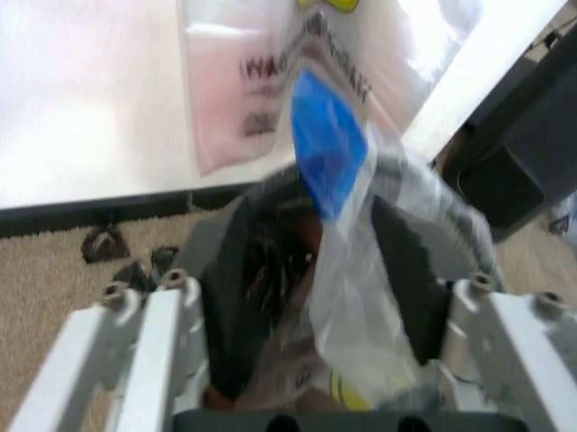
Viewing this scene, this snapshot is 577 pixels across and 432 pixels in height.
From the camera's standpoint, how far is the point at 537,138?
0.639 m

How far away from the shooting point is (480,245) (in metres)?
0.181

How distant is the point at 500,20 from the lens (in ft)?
1.556

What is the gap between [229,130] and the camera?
1.154 feet

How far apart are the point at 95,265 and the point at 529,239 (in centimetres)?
108.2

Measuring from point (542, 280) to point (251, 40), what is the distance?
92.3cm

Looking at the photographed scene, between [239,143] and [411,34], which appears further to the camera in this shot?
[239,143]

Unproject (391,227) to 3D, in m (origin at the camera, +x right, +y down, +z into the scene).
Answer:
(0.043, 0.003, 0.121)

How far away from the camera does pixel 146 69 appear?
1.101 ft

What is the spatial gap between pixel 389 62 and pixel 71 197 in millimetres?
454

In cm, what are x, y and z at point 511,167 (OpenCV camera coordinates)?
(53.4, -8.9, 69.1)

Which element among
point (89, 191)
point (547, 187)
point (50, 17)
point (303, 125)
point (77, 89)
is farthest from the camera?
point (547, 187)

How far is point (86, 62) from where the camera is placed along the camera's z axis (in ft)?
1.008

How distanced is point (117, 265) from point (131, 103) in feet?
0.708

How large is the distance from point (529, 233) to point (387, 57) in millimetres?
843

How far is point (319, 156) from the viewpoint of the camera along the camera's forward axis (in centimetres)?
15.0

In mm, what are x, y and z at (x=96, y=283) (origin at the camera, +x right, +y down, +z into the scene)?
(-296, 76, 451)

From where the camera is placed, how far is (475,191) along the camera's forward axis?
2.498ft

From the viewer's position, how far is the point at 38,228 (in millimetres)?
443

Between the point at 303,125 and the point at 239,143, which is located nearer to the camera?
the point at 303,125

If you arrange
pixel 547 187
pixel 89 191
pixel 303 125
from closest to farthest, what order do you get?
pixel 303 125, pixel 89 191, pixel 547 187

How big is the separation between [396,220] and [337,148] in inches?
1.79

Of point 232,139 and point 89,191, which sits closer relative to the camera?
point 232,139
